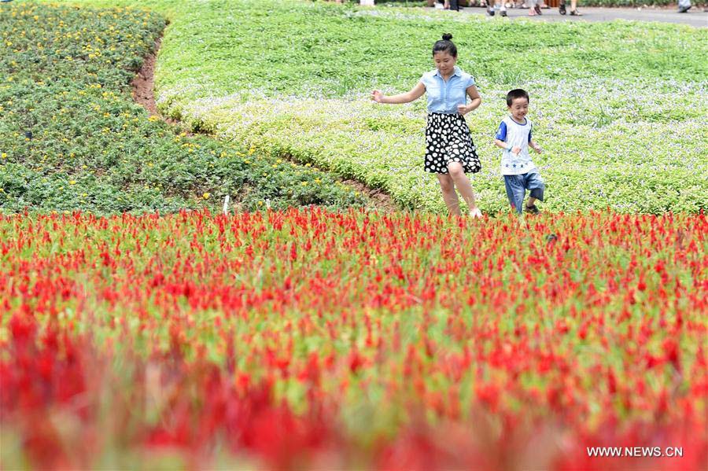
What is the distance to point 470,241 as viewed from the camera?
12516 mm

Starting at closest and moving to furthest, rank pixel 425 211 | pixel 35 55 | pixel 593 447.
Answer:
pixel 593 447 < pixel 425 211 < pixel 35 55

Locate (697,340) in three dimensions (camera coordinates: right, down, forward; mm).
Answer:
(1292, 397, 7508)

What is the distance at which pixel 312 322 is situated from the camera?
8.02m

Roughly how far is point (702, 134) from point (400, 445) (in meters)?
22.4

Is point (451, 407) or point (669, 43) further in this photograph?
point (669, 43)

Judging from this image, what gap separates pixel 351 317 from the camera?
833cm

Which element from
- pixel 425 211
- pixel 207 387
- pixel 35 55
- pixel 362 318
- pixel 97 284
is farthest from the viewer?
pixel 35 55

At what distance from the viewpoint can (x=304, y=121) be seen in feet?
92.1

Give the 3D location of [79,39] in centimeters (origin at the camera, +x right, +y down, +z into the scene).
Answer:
(-546, -390, 3975)

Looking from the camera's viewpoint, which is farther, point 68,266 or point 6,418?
point 68,266

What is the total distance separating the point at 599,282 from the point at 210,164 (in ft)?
45.2

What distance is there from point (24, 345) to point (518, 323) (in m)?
2.59

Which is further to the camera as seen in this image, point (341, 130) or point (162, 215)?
point (341, 130)

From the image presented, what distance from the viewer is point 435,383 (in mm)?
5957

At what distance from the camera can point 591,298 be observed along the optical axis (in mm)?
9195

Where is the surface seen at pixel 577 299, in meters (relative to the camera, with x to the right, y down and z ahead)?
(1.05, 0.30, 9.34)

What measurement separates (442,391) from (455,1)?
57.6 m

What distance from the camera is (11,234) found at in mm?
14031

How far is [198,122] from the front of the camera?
1171 inches

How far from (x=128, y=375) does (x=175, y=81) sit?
96.7ft

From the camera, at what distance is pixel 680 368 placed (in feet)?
22.1

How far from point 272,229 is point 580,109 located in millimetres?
16493
